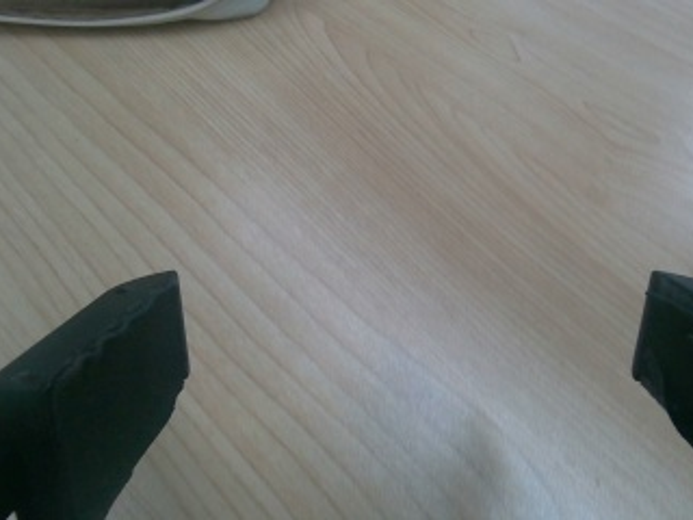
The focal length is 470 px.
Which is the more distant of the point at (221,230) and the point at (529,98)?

the point at (529,98)

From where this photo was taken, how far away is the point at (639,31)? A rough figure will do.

9 inches

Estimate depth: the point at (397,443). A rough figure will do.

6 inches

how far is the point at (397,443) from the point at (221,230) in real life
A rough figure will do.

4 inches

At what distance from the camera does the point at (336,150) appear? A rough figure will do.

8 inches

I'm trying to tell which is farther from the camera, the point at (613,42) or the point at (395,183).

the point at (613,42)

